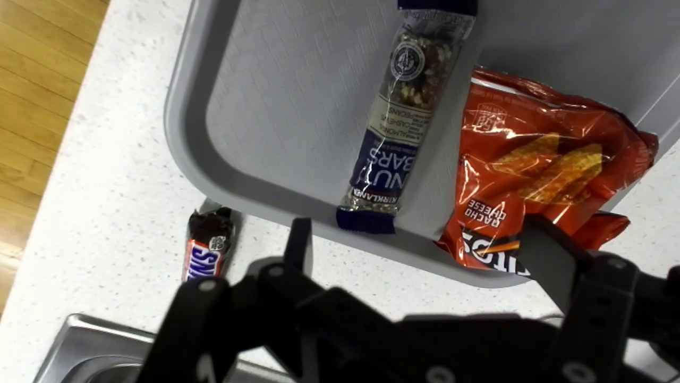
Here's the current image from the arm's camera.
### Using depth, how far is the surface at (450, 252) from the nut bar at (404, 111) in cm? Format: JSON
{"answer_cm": 11.3}

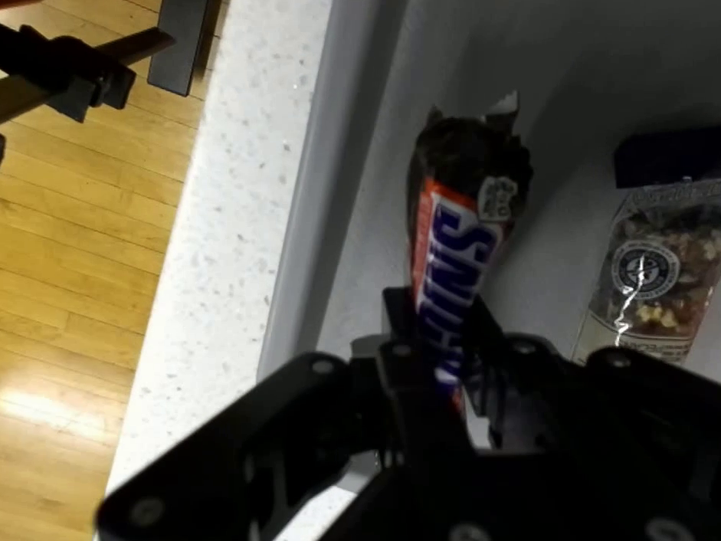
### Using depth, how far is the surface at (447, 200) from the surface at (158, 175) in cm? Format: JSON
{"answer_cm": 110.0}

